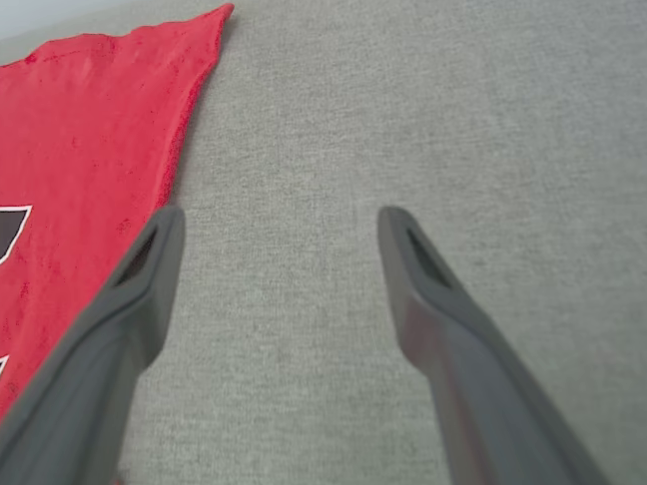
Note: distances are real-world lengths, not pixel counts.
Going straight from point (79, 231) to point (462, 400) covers 22.0 centimeters.
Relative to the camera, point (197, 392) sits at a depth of 18.9 centimeters.
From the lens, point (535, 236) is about 19.1 centimeters away.
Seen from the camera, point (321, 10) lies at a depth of 29.0 centimeters.
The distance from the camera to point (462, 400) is 7.5 centimeters.
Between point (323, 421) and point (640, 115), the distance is 17.7 centimeters.
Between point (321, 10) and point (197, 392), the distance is 23.0 centimeters.
